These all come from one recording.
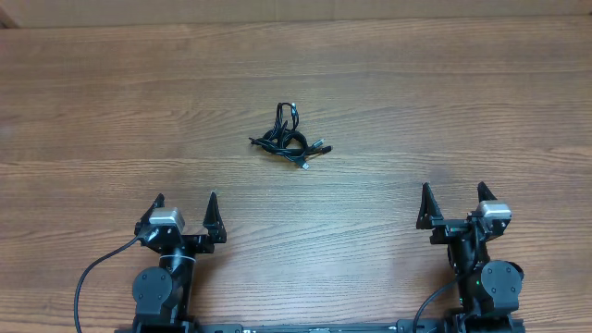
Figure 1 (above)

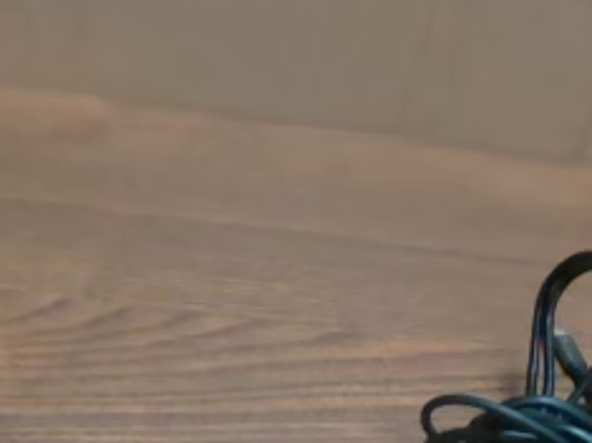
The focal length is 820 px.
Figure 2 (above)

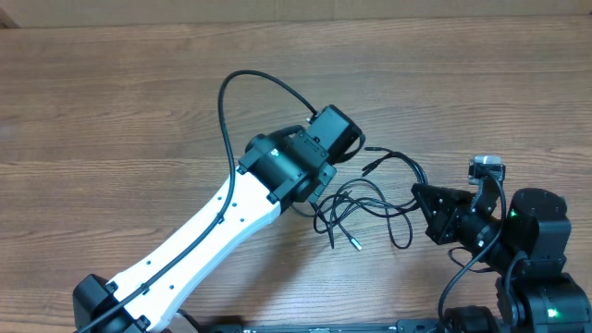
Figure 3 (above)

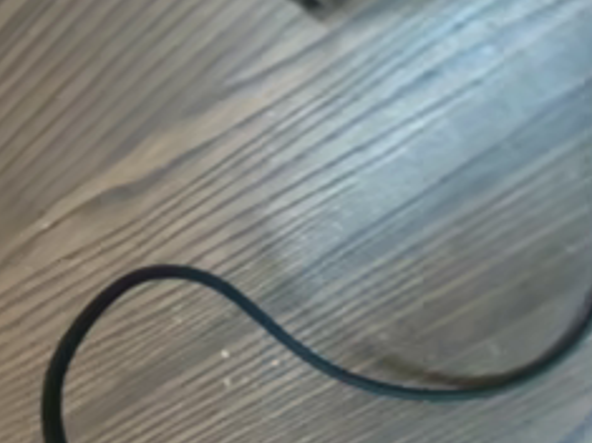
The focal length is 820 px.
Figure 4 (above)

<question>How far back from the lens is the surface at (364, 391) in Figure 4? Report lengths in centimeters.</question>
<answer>29.7</answer>
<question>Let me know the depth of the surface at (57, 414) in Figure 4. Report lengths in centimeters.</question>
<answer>32.5</answer>
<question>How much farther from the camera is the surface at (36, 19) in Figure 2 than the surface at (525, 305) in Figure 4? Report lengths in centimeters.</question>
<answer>29.5</answer>
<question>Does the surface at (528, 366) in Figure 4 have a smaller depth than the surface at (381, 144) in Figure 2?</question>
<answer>Yes</answer>
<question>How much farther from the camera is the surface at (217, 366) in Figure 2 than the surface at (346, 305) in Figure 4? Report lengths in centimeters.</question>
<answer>7.1</answer>
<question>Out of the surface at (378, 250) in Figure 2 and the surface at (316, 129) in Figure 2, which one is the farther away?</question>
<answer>surface at (316, 129) in Figure 2</answer>
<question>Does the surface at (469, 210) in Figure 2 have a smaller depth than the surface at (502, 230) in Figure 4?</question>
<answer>No</answer>
